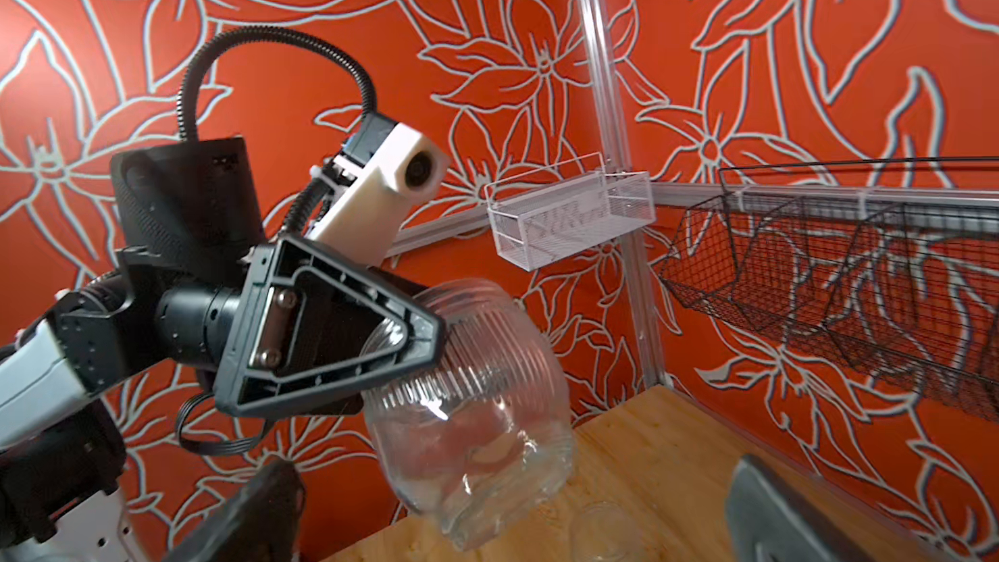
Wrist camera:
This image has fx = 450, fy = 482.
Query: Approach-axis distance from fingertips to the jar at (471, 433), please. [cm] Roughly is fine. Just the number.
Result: 5
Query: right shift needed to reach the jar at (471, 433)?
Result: No
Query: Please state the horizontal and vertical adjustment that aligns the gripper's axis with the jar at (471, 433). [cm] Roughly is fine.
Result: 2 left / 5 down
